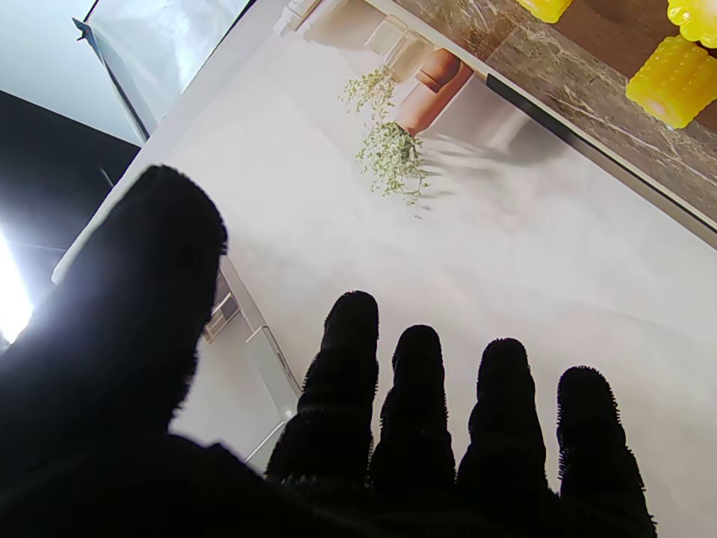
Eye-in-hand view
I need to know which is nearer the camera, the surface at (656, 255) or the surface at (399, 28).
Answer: The surface at (656, 255).
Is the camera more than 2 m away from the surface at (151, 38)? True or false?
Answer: True.
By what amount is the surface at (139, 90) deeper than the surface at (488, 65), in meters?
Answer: About 1.82 m.
